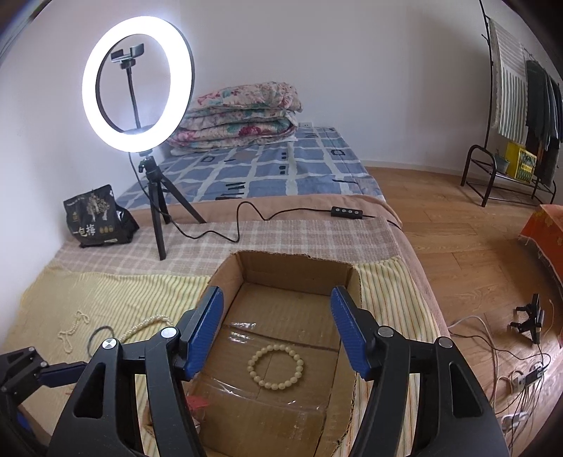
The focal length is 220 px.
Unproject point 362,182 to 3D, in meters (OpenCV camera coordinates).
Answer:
(0.259, -0.156, 0.610)

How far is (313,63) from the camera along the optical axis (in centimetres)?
109.3

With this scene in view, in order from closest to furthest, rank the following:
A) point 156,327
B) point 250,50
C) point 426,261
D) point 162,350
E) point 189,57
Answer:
1. point 162,350
2. point 189,57
3. point 156,327
4. point 426,261
5. point 250,50

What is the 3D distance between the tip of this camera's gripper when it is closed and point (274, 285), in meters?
0.181

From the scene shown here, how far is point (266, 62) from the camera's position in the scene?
1.119m

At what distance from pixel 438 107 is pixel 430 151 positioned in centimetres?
39.0

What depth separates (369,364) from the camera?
0.063 metres

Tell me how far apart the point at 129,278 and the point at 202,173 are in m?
0.528

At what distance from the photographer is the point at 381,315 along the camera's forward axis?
0.252m

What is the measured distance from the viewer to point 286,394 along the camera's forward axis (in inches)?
7.39

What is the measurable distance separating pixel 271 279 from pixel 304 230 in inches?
5.95

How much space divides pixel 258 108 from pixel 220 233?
2.489 ft

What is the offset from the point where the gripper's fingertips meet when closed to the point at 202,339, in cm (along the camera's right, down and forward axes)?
(-3.3, 0.9, -4.8)

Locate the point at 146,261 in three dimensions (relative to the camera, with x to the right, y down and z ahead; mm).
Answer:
(-271, 57, 388)

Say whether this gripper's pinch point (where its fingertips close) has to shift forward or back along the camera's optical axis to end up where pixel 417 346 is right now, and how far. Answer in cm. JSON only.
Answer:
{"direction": "back", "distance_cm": 6.2}

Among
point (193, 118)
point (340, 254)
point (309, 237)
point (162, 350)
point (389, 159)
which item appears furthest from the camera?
point (389, 159)

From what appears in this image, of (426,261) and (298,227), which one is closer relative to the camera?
(298,227)

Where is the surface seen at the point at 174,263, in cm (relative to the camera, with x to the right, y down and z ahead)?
(-19.5, 5.6, 37.7)

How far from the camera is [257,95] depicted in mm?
855

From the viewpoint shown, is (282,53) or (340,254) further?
(282,53)

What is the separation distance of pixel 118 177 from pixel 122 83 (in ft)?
1.538

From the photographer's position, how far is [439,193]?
114.6 centimetres

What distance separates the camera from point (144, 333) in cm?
25.6

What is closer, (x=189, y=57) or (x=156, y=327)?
(x=189, y=57)

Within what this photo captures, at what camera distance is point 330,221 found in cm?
43.3

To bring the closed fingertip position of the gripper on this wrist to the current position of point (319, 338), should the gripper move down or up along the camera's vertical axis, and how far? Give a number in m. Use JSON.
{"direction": "down", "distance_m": 0.091}

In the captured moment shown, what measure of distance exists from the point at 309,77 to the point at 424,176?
1.127 meters
